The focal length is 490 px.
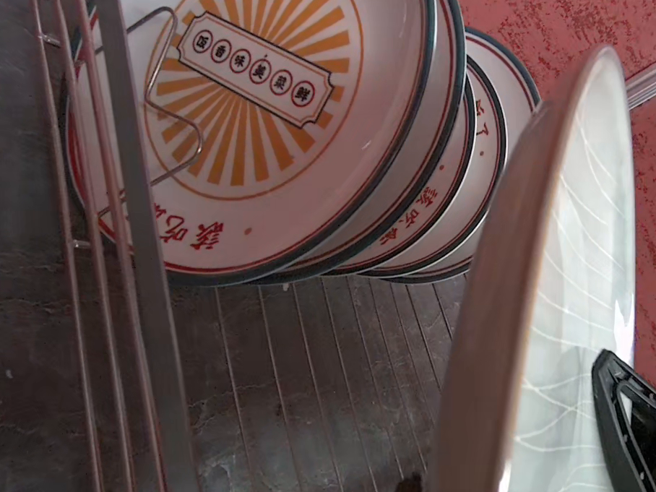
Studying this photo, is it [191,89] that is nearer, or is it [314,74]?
[314,74]

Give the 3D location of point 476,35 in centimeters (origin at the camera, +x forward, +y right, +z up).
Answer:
(35.8, 11.6, 15.3)

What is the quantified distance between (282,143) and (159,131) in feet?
0.241

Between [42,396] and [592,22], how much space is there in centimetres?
67.1

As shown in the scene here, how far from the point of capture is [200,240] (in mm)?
245

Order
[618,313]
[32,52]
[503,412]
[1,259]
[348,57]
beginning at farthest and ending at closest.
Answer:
[32,52] > [1,259] > [348,57] > [618,313] > [503,412]

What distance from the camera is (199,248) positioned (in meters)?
0.242

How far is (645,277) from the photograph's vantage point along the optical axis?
63.8 cm

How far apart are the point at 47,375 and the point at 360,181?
159 millimetres

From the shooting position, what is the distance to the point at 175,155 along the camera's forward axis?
270 mm

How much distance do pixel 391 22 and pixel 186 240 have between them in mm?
133

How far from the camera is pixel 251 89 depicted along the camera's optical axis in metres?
0.255

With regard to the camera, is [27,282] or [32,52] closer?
[27,282]

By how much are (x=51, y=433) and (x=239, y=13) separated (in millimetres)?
199

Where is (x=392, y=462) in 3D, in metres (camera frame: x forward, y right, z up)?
(0.380, 0.053, -0.155)

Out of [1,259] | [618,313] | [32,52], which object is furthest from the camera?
[32,52]

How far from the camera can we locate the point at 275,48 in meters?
0.252

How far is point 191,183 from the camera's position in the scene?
26.2 cm

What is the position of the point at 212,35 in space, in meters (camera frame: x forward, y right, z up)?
(0.273, -0.057, 0.103)

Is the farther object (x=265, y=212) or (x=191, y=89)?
(x=191, y=89)

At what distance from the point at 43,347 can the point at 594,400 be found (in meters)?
0.245

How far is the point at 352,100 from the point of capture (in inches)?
8.90

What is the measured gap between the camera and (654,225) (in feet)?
2.112
